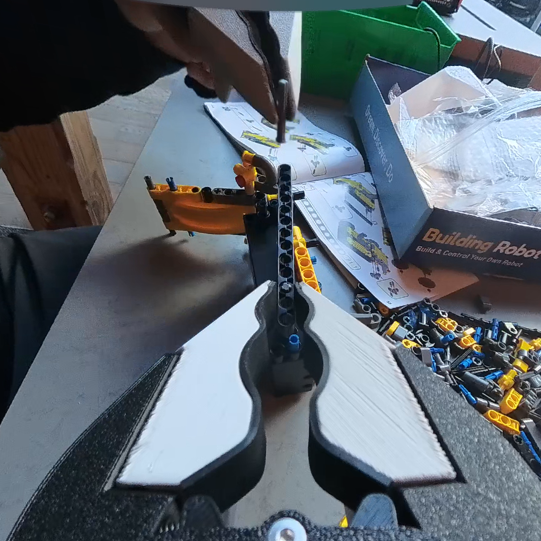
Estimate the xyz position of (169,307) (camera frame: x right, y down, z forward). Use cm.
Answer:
(-7.1, 2.8, 24.6)

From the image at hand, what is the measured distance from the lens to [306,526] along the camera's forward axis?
48 millimetres

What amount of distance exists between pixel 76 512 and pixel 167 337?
177 mm

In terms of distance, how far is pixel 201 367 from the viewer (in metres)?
0.088

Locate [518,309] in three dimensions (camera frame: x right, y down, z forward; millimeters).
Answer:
(229, 36, 298)

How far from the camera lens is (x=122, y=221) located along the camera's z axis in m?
0.302

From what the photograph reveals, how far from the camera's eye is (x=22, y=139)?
919mm

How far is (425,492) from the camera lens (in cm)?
5.5

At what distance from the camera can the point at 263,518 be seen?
15.8cm

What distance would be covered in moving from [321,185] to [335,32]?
0.861 feet

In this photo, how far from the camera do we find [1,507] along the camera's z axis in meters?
0.151

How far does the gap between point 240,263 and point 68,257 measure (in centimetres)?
20.4

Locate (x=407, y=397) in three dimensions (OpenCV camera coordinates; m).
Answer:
(0.033, 0.031, 0.076)

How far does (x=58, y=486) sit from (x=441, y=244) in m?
0.298

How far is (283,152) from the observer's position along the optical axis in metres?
0.394

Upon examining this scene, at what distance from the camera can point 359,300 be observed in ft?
0.886

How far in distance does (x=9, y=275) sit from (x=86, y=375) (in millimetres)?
211
